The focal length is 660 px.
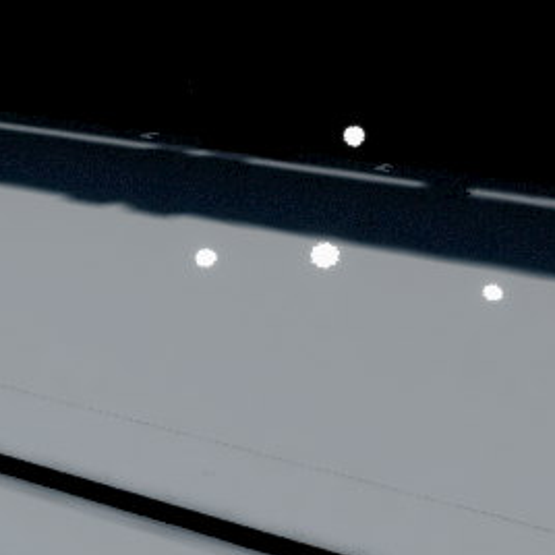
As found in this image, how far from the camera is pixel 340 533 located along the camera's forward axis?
2.84m

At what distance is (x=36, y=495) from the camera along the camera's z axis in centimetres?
358

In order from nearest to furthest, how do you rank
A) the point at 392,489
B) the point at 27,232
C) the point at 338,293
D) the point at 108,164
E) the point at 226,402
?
the point at 392,489 < the point at 226,402 < the point at 338,293 < the point at 27,232 < the point at 108,164

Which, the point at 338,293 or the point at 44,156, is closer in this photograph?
the point at 338,293

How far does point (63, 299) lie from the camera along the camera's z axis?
4712 mm

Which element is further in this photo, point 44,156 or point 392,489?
point 44,156

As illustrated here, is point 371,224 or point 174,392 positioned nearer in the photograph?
point 174,392

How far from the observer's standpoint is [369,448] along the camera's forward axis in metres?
3.26

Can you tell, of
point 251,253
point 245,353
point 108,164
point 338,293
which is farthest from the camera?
point 108,164

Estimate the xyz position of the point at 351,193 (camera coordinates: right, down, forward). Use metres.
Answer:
(0.66, -0.72, 5.68)

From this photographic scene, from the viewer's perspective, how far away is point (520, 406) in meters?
3.34

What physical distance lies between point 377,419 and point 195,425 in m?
0.93

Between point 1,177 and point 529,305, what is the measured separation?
485cm

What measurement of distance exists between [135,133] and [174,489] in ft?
16.1

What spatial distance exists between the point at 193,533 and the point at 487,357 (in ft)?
5.96

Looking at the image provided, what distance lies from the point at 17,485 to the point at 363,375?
181 centimetres

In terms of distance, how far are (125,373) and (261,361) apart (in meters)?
0.75

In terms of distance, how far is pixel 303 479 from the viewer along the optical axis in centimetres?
311

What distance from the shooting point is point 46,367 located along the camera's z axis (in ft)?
13.5

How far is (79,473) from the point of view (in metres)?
3.39

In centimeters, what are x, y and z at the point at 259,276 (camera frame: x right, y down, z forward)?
(-9, 0, 472)

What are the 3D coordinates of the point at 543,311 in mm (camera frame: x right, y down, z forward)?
(1715, 225, 4015)

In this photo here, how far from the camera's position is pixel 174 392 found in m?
3.80
